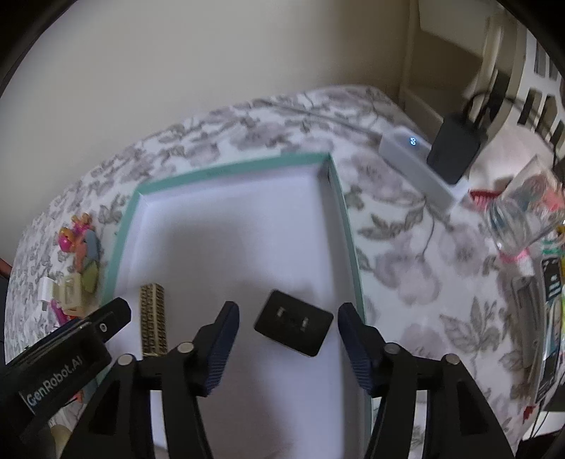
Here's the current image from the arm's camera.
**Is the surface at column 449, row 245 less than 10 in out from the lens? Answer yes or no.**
yes

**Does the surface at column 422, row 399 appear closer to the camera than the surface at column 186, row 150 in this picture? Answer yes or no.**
yes

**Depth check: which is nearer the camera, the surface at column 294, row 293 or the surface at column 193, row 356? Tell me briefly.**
That's the surface at column 193, row 356.

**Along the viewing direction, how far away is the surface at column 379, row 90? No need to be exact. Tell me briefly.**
12 in, roughly.

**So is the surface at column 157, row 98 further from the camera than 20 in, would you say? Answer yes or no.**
no

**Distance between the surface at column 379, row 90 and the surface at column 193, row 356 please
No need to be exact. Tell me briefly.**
That's roughly 19 in.

